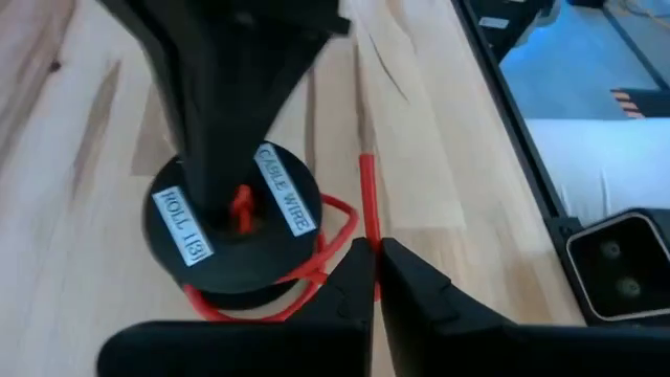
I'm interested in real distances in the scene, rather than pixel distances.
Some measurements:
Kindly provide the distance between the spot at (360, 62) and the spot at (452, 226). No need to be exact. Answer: 13 centimeters.
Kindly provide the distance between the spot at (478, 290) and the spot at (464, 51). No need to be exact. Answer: 19 centimeters.
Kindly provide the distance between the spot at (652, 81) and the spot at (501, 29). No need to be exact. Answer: 186 centimeters.
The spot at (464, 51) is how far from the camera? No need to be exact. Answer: 27 centimeters.
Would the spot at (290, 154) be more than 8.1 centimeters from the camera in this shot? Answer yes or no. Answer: Yes.
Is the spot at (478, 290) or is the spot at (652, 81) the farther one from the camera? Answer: The spot at (652, 81).
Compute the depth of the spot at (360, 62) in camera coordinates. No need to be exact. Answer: 24 centimeters.
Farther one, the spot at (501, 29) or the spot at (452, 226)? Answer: The spot at (501, 29).
